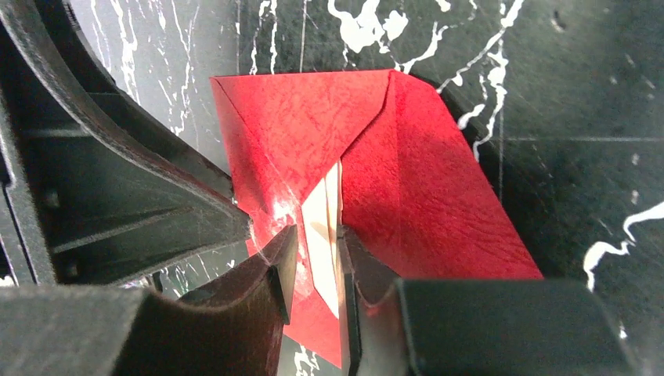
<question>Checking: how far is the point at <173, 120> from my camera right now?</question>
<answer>0.22 m</answer>
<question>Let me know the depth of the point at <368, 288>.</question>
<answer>0.08 m</answer>
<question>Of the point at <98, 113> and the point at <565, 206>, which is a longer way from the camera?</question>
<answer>the point at <98, 113></answer>
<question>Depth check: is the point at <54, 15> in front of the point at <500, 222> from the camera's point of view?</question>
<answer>no</answer>
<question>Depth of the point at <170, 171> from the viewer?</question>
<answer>0.13 m</answer>
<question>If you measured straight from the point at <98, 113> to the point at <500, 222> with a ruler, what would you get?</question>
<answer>0.13 m</answer>
